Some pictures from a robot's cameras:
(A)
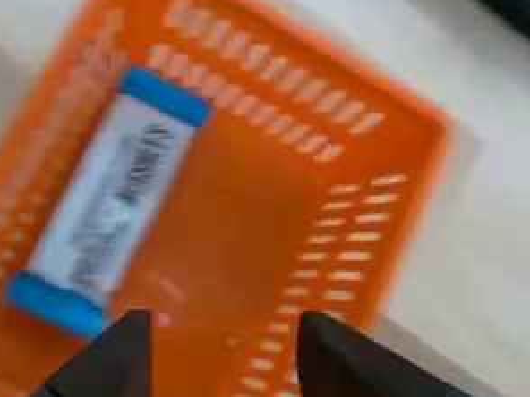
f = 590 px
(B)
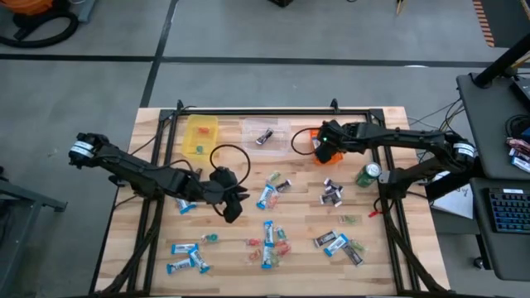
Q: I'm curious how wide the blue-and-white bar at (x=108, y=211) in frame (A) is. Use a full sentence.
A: The real-world width of the blue-and-white bar at (x=108, y=211) in frame (A) is close to 3.0 cm.
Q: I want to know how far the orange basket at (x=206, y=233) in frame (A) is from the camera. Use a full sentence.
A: Relative to the camera, the orange basket at (x=206, y=233) in frame (A) sits at a depth of 21.4 cm.
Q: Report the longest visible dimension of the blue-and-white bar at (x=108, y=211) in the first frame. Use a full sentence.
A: A ruler laid along the blue-and-white bar at (x=108, y=211) in the first frame would read about 9.2 cm.
